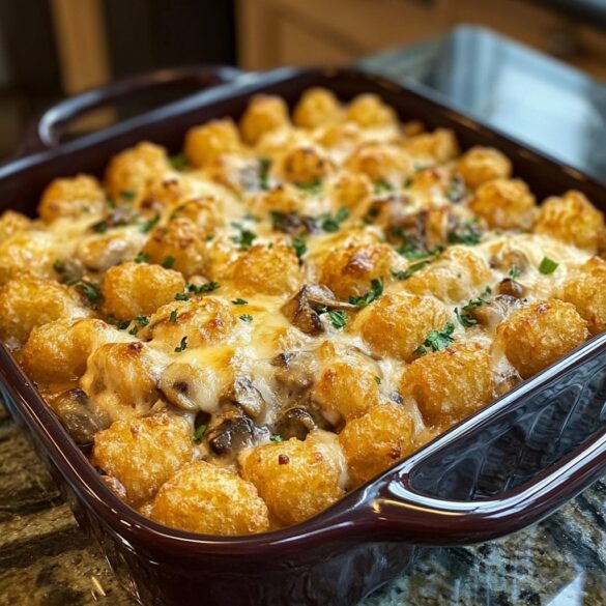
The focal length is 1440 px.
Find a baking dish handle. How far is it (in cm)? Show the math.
Position in the image: (116, 94)
Edge pixels: (25, 134), (234, 67)
Size in pixels = sqrt((234 - 25)^2 + (134 - 67)^2) = 219 px
Physical size: about 8.8 cm
Depth = focal length * physical size / size in pixels = 1440 * 8.8 / 219 = 57.9 cm
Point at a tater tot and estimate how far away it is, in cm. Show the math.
Position in the image: (209, 502)
Edge pixels: (156, 495), (267, 512)
Size in pixels = sqrt((267 - 156)^2 + (512 - 495)^2) = 112 px
Physical size: about 3.0 cm
Depth = focal length * physical size / size in pixels = 1440 * 3.0 / 112 = 38.6 cm
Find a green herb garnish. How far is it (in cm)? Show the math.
Position in the image: (437, 340)
Edge pixels: (415, 352), (454, 327)
Size in pixels = sqrt((454 - 415)^2 + (352 - 327)^2) = 46 px
Physical size: about 1.4 cm
Depth = focal length * physical size / size in pixels = 1440 * 1.4 / 46 = 43.8 cm
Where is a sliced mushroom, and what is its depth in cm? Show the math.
Position in the image: (312, 307)
Edge pixels: (285, 316), (350, 304)
Size in pixels = sqrt((350 - 285)^2 + (316 - 304)^2) = 66 px
Physical size: about 2.0 cm
Depth = focal length * physical size / size in pixels = 1440 * 2.0 / 66 = 43.6 cm
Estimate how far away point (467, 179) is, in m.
0.54
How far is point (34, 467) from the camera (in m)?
0.45
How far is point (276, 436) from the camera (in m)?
0.41
